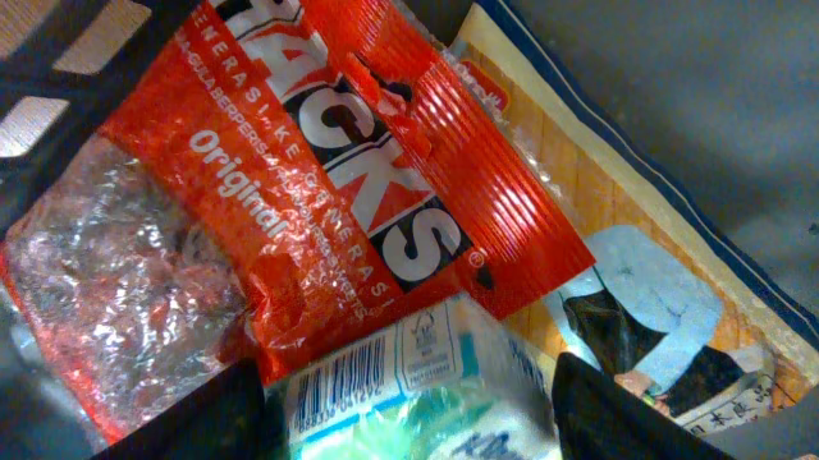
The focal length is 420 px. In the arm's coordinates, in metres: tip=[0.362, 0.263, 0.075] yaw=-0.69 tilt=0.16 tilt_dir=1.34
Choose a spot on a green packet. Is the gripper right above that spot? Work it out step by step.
Green packet: pixel (430, 391)
Spot straight below the gripper: (406, 377)
Offset right in the picture ≈ 0.005 m
Offset up in the picture ≈ 0.012 m (measured in the arm's xy plane; from this camera angle, the point appears below the landing spot)
Picture right, in the arm's axes = (cos(yaw), sin(yaw)) = (cos(-0.69), sin(-0.69)) = (0.771, -0.637)
Picture up, in the arm's axes = (-sin(yaw), cos(yaw)) = (0.637, 0.771)
Move = offset right · picture right + offset up · picture up = 0.005 · (0.771, -0.637) + 0.012 · (0.637, 0.771) = (0.011, 0.006) m
New position = tip + move = (0.362, 0.263) + (0.011, 0.006) = (0.373, 0.269) m
Distance to move = √(0.011² + 0.006²) = 0.013 m
Lined up (within 0.02 m)? 0.013 < 0.02, so yes
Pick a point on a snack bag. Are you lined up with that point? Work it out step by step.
Snack bag: pixel (300, 192)
Spot straight below the gripper: (406, 377)
Offset right in the picture ≈ -0.027 m
Offset up in the picture ≈ 0.039 m
Picture right, in the arm's axes = (cos(yaw), sin(yaw)) = (cos(-0.69), sin(-0.69)) = (0.771, -0.637)
Picture up, in the arm's axes = (-sin(yaw), cos(yaw)) = (0.637, 0.771)
Move = offset right · picture right + offset up · picture up = -0.027 · (0.771, -0.637) + 0.039 · (0.637, 0.771) = (0.004, 0.047) m
New position = tip + move = (0.362, 0.263) + (0.004, 0.047) = (0.366, 0.310) m
Distance to move = √(0.004² + 0.047²) = 0.047 m
Lined up (within 0.02 m)? 0.047 ≥ 0.02, so no
